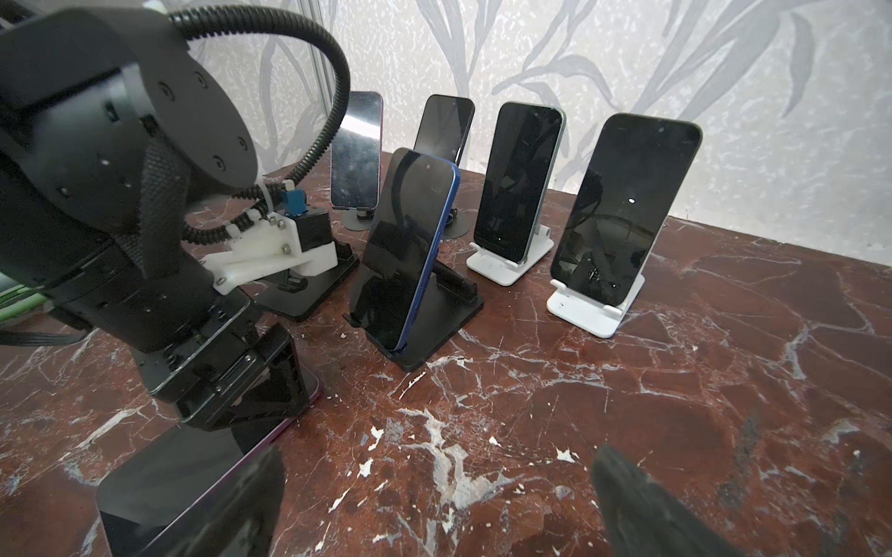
> how far forward must the claw go to be level with the black phone stand seen at (450, 302)
1: 45.1 centimeters
2: 23.1 centimeters
2
> how far forward must the claw go to be level with the blue-edged phone seen at (419, 188)
1: 18.5 centimeters
2: 29.5 centimeters
1
> What lateral correction lines the TCP up with the black phone stand seen at (450, 302)?
1.3 centimeters right
